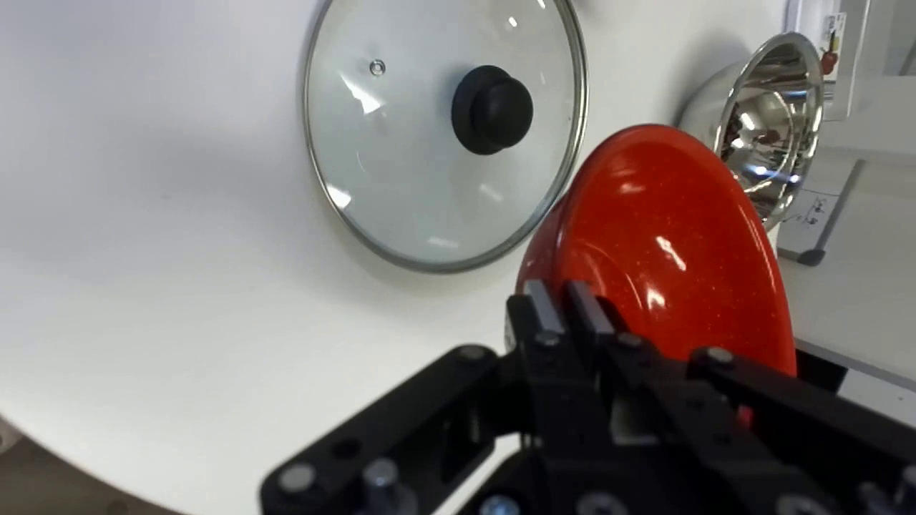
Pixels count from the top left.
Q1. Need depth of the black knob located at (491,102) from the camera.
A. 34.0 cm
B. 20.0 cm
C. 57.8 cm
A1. A

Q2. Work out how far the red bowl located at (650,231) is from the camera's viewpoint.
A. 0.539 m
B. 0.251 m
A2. B

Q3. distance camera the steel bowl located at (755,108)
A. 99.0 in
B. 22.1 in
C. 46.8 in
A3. B

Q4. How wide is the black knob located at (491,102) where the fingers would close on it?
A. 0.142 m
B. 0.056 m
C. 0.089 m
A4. B

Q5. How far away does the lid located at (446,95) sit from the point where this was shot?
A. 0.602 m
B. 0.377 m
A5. B

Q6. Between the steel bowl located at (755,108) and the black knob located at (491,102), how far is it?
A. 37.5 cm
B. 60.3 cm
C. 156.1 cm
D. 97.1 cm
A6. A

